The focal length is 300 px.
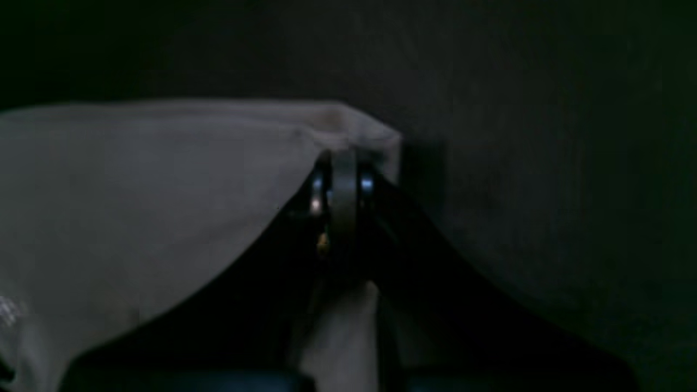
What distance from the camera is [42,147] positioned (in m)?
0.151

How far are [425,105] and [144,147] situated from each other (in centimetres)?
13.0

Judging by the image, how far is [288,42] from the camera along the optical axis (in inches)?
4.83

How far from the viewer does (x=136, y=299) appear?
15.5cm

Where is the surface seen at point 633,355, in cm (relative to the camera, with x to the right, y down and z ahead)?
(12.9, 7.2, 13.3)

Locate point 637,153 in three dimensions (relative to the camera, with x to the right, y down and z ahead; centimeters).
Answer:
(10.9, -1.6, 11.1)

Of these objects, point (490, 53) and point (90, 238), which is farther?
point (90, 238)

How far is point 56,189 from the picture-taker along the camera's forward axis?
15.3 cm

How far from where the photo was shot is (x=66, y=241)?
0.512ft

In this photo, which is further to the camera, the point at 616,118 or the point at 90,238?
the point at 90,238

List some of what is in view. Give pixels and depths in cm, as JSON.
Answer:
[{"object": "T-shirt", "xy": [136, 190], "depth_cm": 14.6}]

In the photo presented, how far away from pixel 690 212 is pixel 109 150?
0.253 m

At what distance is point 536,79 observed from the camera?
11.0 centimetres

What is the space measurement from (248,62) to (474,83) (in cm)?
9.3

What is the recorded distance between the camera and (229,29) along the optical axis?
0.125 m

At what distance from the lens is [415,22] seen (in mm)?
113

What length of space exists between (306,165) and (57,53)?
136 millimetres
